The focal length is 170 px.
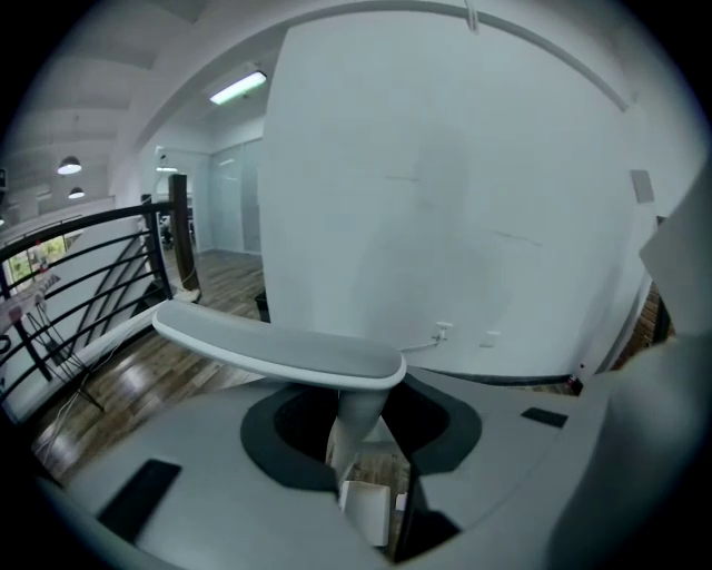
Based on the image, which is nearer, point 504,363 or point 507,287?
point 507,287

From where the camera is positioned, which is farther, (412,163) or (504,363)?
(504,363)

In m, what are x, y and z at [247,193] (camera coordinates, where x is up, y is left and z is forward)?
(1.871, 2.282, 2.873)

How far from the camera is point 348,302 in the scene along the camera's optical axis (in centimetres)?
88.6

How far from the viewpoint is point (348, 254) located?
2.613 ft

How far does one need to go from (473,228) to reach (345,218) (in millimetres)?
575

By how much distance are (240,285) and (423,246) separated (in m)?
2.26

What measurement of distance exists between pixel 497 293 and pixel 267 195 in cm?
128.6

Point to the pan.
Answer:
[366, 511]

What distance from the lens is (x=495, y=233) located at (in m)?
0.61

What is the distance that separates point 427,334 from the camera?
0.85 m

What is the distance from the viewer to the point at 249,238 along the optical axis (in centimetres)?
319.8

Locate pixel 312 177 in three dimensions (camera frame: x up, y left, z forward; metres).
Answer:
(0.499, 0.216, 0.702)

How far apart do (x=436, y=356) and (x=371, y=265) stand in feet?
2.16

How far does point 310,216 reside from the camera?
0.77 meters

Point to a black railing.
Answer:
(180, 232)

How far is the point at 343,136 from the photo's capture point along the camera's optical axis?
23.96 inches

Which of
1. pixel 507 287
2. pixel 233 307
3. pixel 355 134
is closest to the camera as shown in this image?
pixel 355 134

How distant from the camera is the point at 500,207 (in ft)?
1.87
